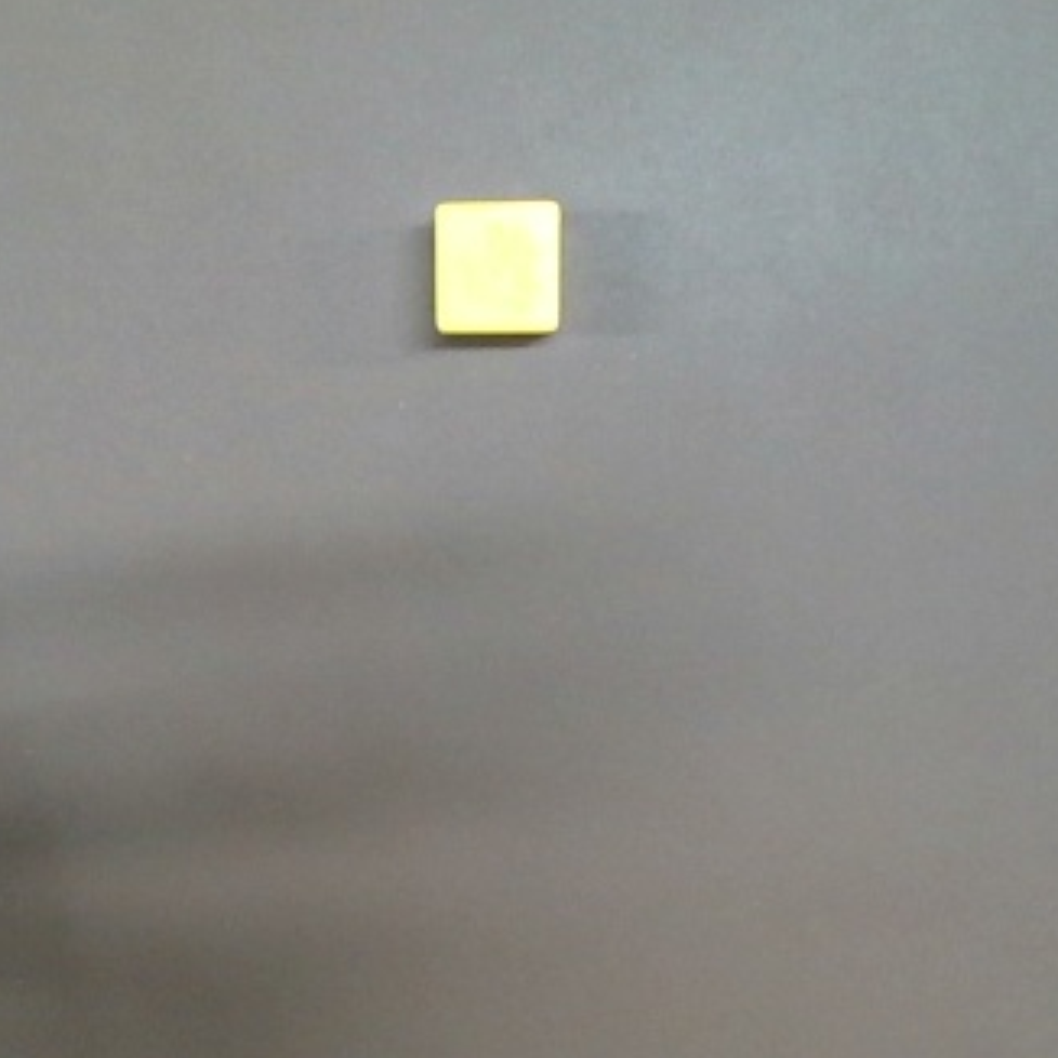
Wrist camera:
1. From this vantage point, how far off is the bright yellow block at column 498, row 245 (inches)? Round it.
approx. 20in
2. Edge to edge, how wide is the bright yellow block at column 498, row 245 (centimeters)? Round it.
approx. 5cm
